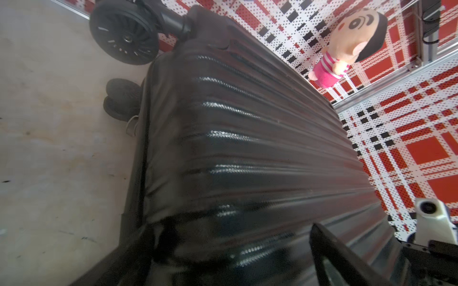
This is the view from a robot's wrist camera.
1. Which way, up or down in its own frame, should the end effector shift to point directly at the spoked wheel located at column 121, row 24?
Up
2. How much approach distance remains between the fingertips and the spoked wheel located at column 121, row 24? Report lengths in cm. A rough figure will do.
11 cm
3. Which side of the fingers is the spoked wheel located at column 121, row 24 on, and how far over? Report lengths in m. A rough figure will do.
Left by 0.10 m
